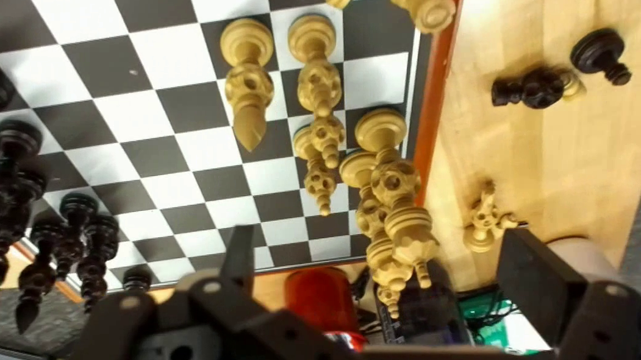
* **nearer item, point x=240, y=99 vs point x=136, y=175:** point x=240, y=99
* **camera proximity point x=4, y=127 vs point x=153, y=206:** point x=4, y=127
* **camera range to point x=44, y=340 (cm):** 277.9
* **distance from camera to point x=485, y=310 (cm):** 61.0
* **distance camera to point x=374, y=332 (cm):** 64.4
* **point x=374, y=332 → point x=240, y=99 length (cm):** 51.5
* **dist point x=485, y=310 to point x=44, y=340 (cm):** 308.3
